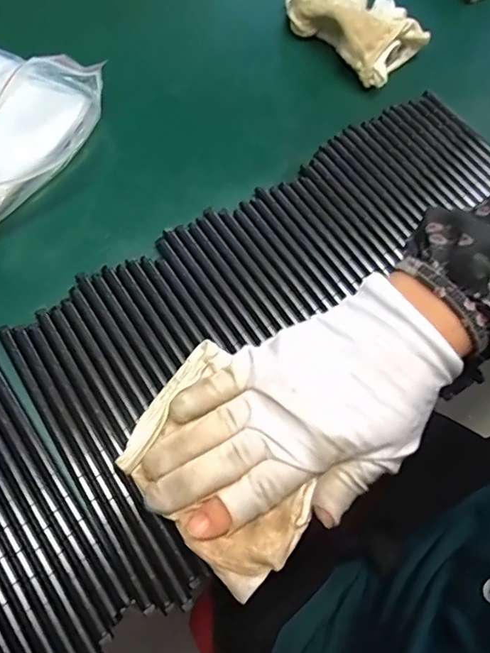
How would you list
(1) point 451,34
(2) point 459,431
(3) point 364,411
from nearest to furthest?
(3) point 364,411 → (1) point 451,34 → (2) point 459,431

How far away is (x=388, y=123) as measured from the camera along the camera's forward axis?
36.6 centimetres

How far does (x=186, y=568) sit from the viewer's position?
249 mm

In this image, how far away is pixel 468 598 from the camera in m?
0.245

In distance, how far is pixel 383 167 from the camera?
34.9cm

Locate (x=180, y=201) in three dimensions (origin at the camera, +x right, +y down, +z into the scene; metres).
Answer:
(-0.045, -0.087, 0.332)

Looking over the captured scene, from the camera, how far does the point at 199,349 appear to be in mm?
283

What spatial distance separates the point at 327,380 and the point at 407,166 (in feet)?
0.636

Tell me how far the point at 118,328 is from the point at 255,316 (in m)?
0.083

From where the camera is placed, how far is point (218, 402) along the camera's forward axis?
0.872 ft

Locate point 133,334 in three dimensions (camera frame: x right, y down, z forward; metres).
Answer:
(-0.067, 0.005, 0.289)

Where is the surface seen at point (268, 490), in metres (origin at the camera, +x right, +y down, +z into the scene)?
(0.011, 0.078, 0.241)

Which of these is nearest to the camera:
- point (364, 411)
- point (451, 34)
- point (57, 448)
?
point (364, 411)

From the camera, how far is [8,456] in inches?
10.19

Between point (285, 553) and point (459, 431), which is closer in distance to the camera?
point (285, 553)

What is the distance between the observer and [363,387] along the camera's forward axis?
0.780 ft

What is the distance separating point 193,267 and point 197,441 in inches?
4.37

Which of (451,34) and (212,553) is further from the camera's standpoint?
(451,34)

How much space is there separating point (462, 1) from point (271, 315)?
0.367 metres

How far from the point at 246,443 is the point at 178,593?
0.079 metres

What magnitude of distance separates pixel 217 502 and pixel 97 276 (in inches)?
6.03

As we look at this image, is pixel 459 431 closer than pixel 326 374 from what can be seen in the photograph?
No

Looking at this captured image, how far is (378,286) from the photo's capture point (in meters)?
0.258
